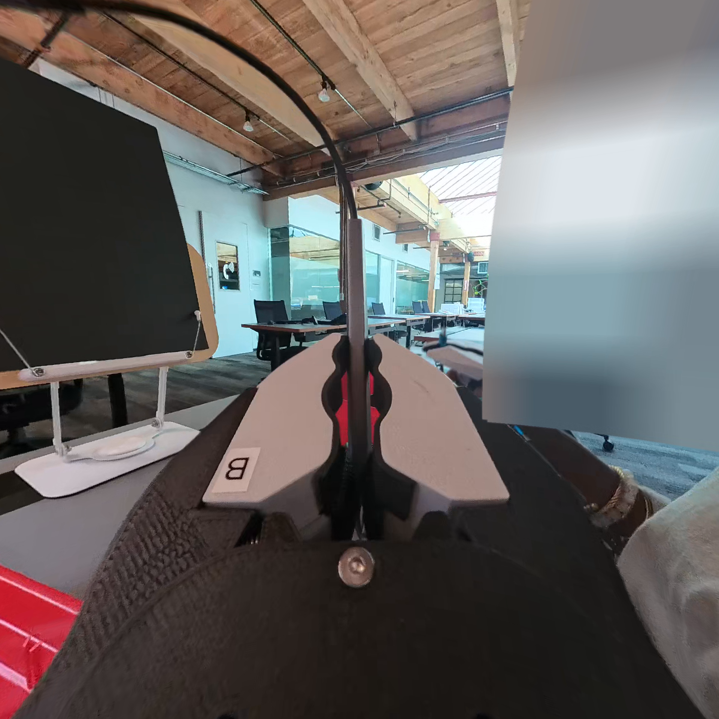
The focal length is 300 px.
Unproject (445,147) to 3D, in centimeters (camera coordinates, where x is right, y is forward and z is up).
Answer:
(116.5, 407.1, 286.3)

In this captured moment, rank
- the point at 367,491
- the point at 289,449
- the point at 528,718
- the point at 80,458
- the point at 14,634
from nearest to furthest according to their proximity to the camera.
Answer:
the point at 528,718 < the point at 289,449 < the point at 367,491 < the point at 14,634 < the point at 80,458

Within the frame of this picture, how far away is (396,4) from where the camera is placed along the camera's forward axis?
8.369ft

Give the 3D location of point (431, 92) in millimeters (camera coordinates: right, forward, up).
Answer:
(865, 3602, 3186)

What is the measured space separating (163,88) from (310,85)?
1.758 metres

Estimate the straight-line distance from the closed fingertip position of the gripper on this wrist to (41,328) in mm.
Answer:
495

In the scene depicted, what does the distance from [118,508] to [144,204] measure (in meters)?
0.494

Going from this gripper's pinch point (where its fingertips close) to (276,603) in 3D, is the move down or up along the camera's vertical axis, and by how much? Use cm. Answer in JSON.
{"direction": "down", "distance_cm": 4.6}

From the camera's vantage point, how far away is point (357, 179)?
4.766 m

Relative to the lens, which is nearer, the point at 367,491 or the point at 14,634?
the point at 367,491

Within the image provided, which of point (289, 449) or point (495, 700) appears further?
point (289, 449)

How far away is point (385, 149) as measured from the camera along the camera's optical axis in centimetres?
455.6

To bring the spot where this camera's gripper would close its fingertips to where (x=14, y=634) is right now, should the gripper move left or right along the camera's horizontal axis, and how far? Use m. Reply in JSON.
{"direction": "left", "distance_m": 0.183}

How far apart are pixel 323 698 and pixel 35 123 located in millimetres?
719

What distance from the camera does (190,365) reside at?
4.661 metres

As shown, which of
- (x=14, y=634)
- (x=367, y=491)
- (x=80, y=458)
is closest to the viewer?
(x=367, y=491)

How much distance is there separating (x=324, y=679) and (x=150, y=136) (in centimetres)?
80.8

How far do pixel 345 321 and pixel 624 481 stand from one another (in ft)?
9.839

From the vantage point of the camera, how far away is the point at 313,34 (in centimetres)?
284.7

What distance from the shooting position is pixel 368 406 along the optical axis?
119 millimetres

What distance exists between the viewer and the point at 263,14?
8.757 ft

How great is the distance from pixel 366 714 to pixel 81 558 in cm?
41.1

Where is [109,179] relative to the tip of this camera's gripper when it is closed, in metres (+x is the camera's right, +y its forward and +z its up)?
(-0.412, 0.354, 0.286)

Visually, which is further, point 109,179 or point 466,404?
point 109,179

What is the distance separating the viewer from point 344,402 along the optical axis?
1.554 ft

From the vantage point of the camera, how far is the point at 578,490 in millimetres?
300

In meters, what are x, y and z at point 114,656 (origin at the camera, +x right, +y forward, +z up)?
(-0.033, 0.041, -0.040)
